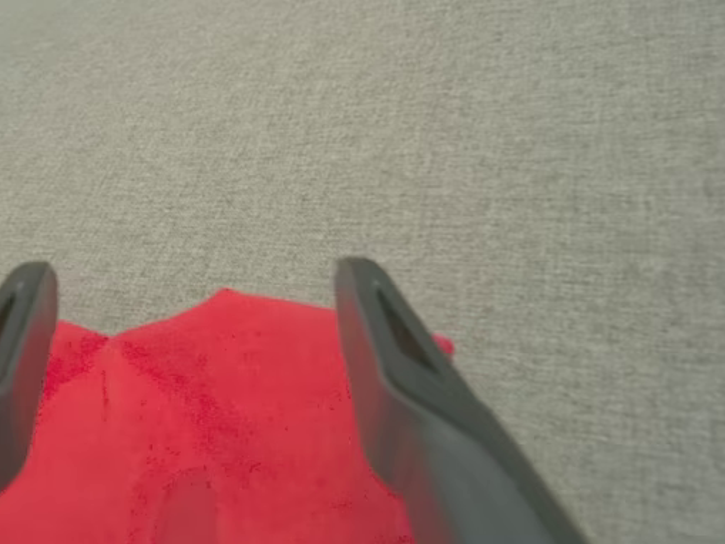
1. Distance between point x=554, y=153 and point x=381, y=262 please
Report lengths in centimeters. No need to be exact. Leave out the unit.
5
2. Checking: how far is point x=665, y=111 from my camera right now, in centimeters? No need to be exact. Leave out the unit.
20
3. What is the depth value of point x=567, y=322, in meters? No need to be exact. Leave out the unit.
0.17
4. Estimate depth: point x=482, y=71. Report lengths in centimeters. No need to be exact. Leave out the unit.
23
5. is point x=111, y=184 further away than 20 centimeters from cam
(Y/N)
Y
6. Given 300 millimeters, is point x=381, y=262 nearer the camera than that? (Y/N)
Y
